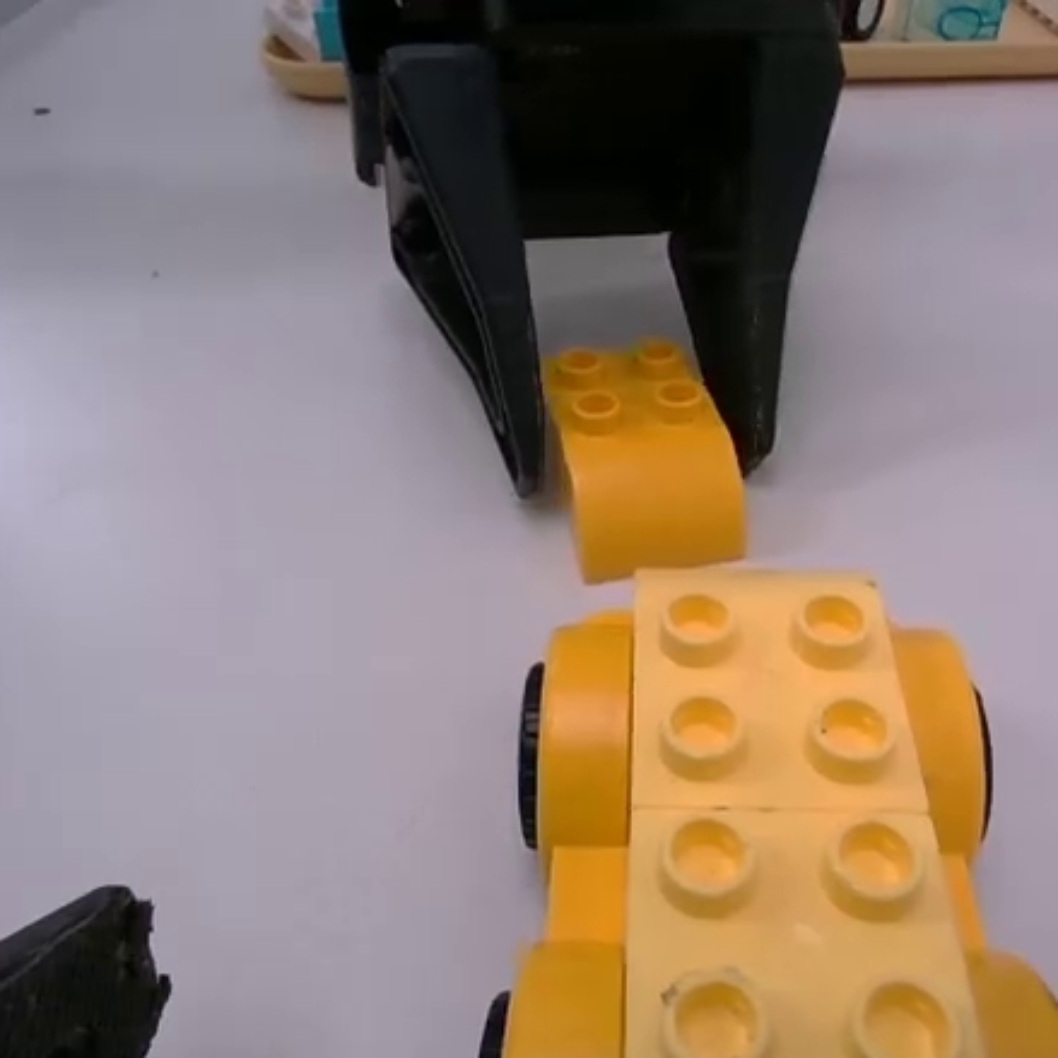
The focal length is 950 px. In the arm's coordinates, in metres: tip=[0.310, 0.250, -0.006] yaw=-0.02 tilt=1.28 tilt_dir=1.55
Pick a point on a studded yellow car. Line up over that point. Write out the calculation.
Studded yellow car: at (784, 953)
Going straight down, the gripper lands at: (612, 936)
Offset right in the image ≈ 0.016 m
Offset up in the image ≈ -0.005 m
Image right, in the arm's axes = (cos(yaw), sin(yaw)) = (cos(-0.02), sin(-0.02)) = (1.000, -0.020)
Image up, in the arm's axes = (-sin(yaw), cos(yaw)) = (0.020, 1.000)
Move = offset right · image right + offset up · image up = 0.016 · (1.000, -0.020) + (-0.005) · (0.020, 1.000) = (0.016, -0.005) m
Target = tip + move = (0.310, 0.250) + (0.016, -0.005) = (0.326, 0.245) m
Distance to move = √(0.016² + (-0.005)²) = 0.017 m
Lined up before moving (within 0.02 m)? 0.017 < 0.02, so yes
